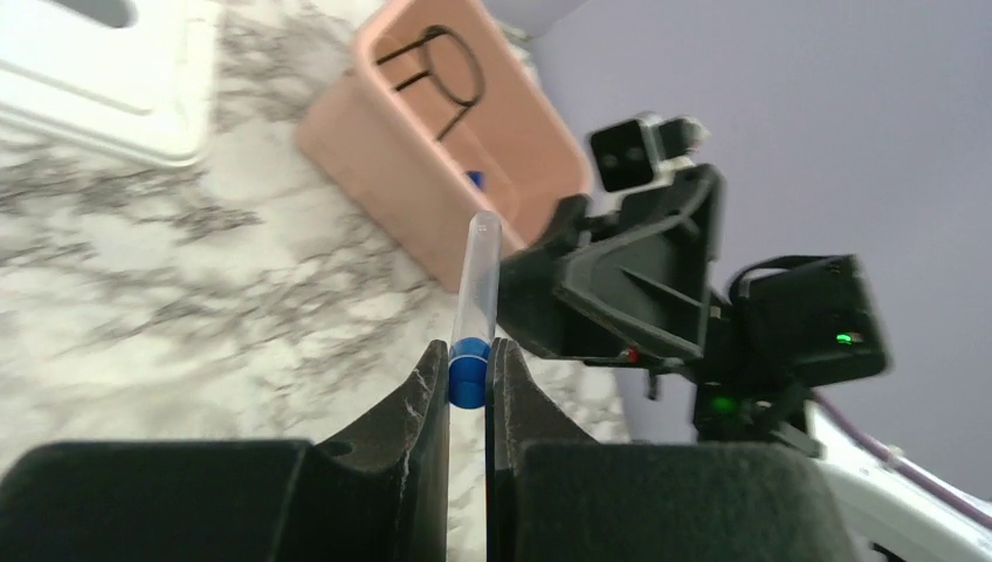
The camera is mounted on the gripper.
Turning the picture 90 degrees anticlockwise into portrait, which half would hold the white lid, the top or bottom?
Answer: bottom
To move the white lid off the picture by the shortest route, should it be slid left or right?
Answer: left
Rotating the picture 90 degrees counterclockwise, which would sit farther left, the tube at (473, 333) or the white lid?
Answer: the white lid
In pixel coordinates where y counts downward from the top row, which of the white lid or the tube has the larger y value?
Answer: the tube
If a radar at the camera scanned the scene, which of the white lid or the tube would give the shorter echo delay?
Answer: the tube
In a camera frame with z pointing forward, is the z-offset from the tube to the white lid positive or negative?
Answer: positive
